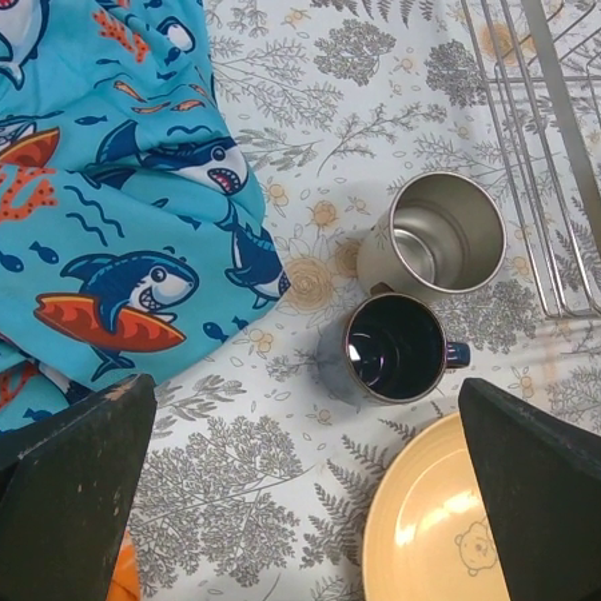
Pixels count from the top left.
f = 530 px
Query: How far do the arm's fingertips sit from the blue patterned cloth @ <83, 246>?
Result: Distance from the claw tips to the blue patterned cloth is estimated at 7.6 inches.
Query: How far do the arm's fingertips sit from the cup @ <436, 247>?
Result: Distance from the claw tips to the cup @ <436, 247> is estimated at 10.6 inches.
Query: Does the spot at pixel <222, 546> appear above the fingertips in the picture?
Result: No.
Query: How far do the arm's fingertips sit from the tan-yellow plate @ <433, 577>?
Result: Distance from the claw tips to the tan-yellow plate is estimated at 10.5 inches.
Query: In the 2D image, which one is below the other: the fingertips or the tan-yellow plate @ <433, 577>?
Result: In the 2D image, the tan-yellow plate @ <433, 577> is below the fingertips.
